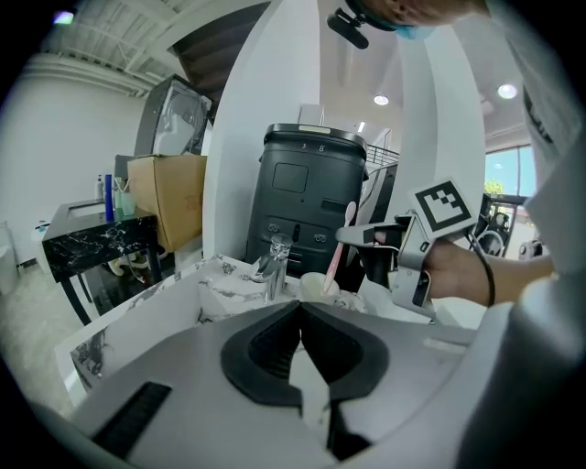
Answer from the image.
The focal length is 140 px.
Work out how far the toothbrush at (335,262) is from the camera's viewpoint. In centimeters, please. Approximately 23.5 cm.
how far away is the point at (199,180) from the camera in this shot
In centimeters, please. Approximately 61.5 cm.
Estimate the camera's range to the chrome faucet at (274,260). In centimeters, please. Approximately 24.9 cm.
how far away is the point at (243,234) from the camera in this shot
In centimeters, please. Approximately 91.0 cm.
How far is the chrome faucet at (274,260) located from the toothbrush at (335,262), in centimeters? Approximately 11.0 cm.
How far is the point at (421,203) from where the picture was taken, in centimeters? Approximately 12.3 cm.
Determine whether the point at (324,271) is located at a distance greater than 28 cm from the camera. Yes.
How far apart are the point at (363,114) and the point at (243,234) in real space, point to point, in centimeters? Approximately 609.4 cm.
